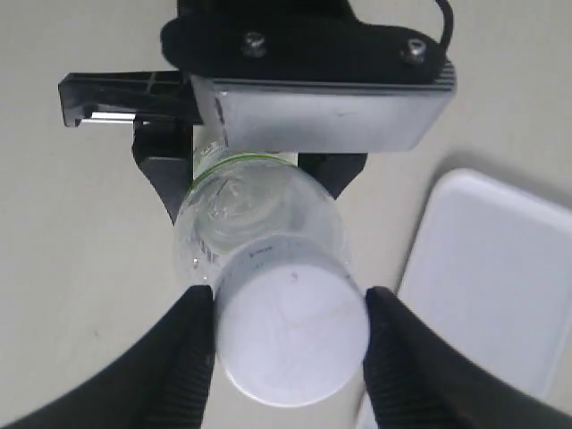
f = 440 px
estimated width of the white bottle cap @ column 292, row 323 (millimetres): 37
